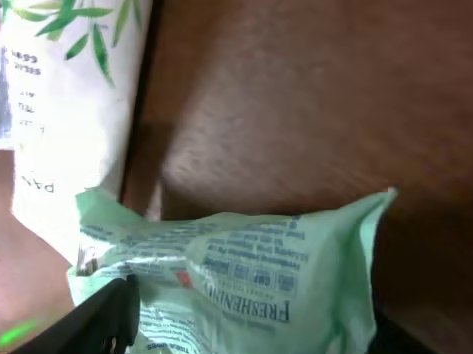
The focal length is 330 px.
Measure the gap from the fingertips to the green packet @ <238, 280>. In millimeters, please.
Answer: 18 mm, roughly.
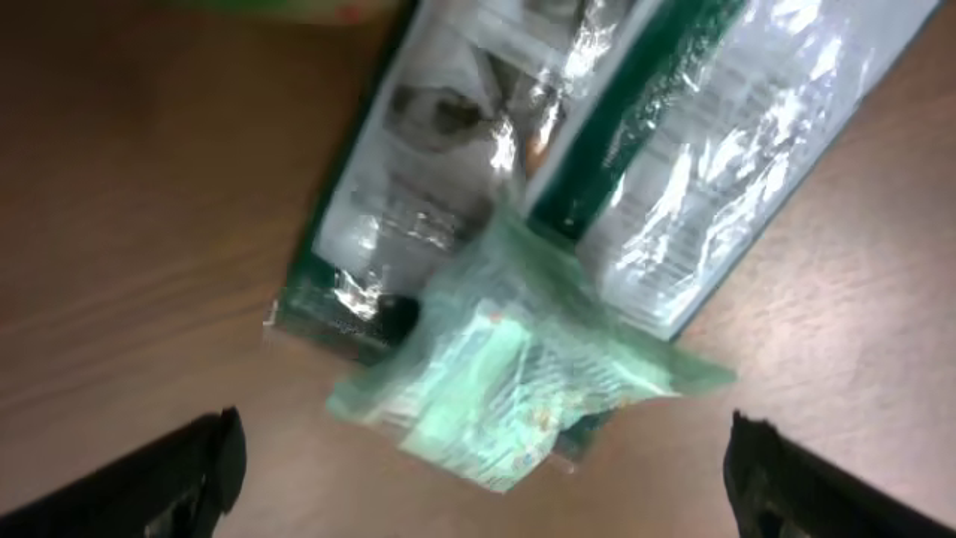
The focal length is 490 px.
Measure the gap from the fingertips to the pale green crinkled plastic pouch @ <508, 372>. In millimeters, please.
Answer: 51 mm, roughly.
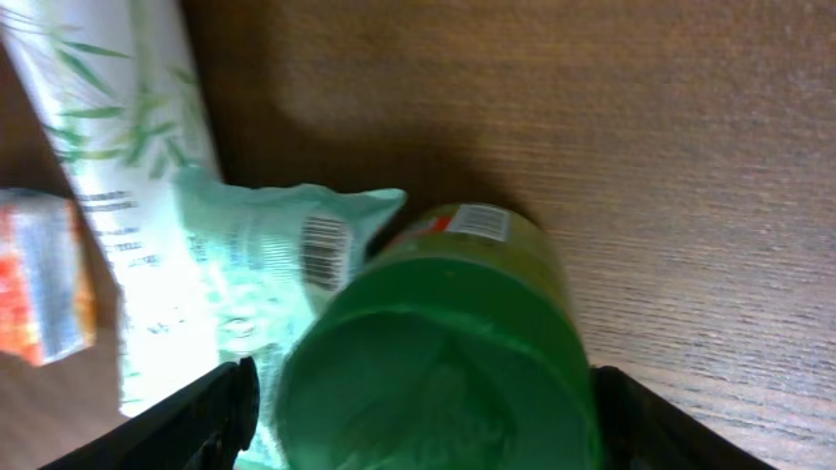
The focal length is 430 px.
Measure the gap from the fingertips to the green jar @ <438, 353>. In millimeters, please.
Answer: 26 mm, roughly.
